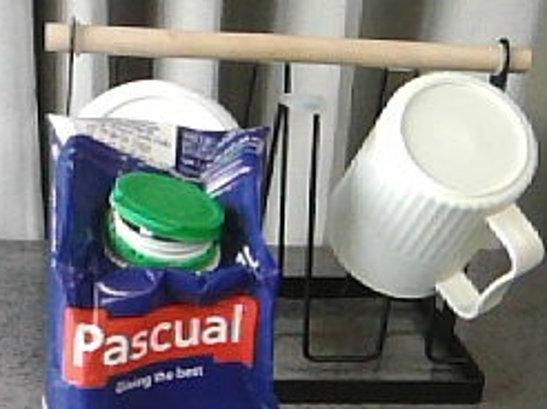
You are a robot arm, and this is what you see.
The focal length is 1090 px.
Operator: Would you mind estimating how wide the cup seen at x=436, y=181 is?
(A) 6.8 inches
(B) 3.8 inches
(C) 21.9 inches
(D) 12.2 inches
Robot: (B)
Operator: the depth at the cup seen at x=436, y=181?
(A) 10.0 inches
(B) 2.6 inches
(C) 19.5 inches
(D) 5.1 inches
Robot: (C)
